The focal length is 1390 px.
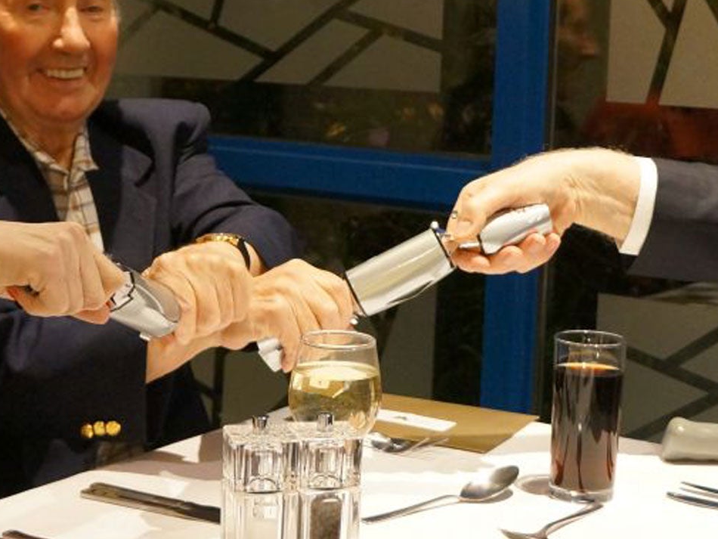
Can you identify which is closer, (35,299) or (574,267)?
(35,299)

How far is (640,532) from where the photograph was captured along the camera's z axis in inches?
60.8

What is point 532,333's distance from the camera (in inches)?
120

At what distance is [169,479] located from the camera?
5.53 feet

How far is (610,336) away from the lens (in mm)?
1707

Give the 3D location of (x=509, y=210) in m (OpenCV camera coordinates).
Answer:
(0.21, -0.08, 1.93)

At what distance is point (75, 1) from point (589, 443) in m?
1.22

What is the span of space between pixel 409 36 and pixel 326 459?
2023 mm

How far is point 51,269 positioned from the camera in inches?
59.7

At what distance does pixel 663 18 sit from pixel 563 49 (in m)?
0.23

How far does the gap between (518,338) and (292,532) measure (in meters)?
1.82

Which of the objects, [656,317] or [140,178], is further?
[656,317]

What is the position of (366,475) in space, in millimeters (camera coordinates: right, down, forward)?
(9, 249, 1713)

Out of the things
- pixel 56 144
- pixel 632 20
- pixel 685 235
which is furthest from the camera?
pixel 632 20

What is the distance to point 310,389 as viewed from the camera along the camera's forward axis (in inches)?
63.5

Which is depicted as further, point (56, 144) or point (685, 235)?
point (56, 144)

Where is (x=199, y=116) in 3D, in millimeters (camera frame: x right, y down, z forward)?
(-296, -285, 2566)

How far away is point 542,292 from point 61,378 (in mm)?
1419

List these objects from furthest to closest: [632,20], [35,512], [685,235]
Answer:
1. [632,20]
2. [685,235]
3. [35,512]

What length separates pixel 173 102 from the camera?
8.31 ft

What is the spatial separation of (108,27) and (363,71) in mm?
997

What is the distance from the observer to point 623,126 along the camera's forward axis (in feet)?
9.76

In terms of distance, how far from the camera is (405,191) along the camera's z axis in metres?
3.16
